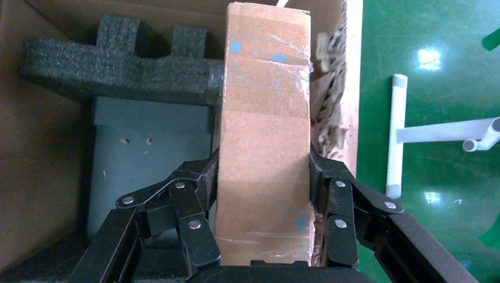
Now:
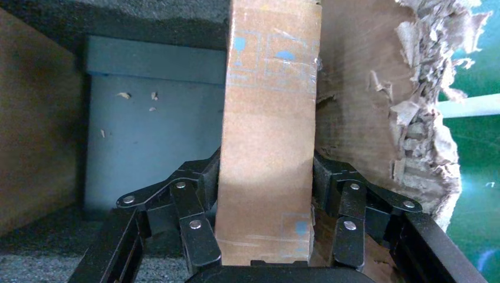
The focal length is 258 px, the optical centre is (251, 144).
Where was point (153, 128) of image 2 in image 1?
[147, 168]
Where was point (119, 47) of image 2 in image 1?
[120, 104]
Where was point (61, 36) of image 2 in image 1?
[73, 96]
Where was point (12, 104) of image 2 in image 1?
[33, 154]
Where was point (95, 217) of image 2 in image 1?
hidden
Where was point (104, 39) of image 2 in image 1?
[108, 99]
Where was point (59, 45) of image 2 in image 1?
[70, 100]
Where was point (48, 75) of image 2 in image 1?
[60, 126]
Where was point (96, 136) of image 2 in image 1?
[98, 176]
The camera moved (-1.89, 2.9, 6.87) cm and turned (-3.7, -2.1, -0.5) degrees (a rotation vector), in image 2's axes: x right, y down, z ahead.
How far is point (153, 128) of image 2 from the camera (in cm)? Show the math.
In image 1: (147, 168)
Lens distortion: small
With the camera's turn undone = (147, 168) rotated by (3.7, 2.1, 0.5) degrees = (158, 150)
Parallax in y = 150 − 128 = 22 px
Pixels from centre = 150 − 144 = 6 px
Depth = (focal length × move down − pixels from centre × move ahead) ÷ parallax = (258 × 2.9 − 6 × 6.87) ÷ 22 = (748.2 − 41.22) ÷ 22 = 706.98 ÷ 22 = 32.1 cm
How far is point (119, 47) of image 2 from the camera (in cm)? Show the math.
In image 1: (120, 104)
Lens distortion: small
With the camera's turn undone = (120, 104) rotated by (3.7, 2.1, 0.5) degrees = (131, 87)
Parallax in y = 87 − 47 = 40 px
Pixels from centre = 87 − 144 = -57 px
Depth = (focal length × move down − pixels from centre × move ahead) ÷ parallax = (258 × 2.9 − (-57) × 6.87) ÷ 40 = (748.2 − (-391.59)) ÷ 40 = 1139.79 ÷ 40 = 28.5 cm
